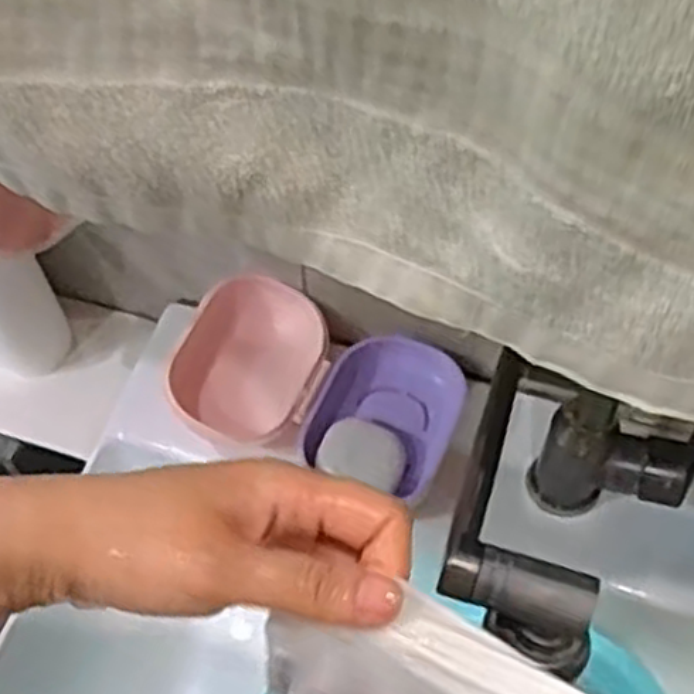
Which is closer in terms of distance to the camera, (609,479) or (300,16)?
(300,16)

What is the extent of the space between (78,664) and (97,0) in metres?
0.483

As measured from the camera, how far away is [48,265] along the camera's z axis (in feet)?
2.468

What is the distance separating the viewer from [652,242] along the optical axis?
28.5cm

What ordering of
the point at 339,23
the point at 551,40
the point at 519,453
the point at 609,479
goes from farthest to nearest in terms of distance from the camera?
the point at 519,453
the point at 609,479
the point at 339,23
the point at 551,40

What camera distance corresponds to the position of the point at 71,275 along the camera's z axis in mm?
770

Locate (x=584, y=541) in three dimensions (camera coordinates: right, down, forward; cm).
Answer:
(15.6, 12.8, 64.9)

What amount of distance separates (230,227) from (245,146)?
4.1 cm

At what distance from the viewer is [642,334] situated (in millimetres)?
313

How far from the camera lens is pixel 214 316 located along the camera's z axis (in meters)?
0.696

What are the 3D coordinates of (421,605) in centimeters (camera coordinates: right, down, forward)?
(2.5, 8.7, 32.8)

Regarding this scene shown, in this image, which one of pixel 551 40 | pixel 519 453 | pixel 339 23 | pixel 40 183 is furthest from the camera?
pixel 519 453

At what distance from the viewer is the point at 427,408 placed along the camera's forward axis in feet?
2.228

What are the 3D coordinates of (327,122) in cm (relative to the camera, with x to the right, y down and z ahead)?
(-0.7, -7.5, 33.9)

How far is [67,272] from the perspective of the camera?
76.6 cm

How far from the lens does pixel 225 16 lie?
0.314 meters

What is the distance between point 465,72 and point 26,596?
0.720ft

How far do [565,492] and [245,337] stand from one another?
0.801 ft

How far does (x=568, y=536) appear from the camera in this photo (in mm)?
650

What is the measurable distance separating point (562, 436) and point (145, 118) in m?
0.360

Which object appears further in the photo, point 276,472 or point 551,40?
point 276,472

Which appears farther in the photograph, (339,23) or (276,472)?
(276,472)

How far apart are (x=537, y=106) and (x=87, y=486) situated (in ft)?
0.607
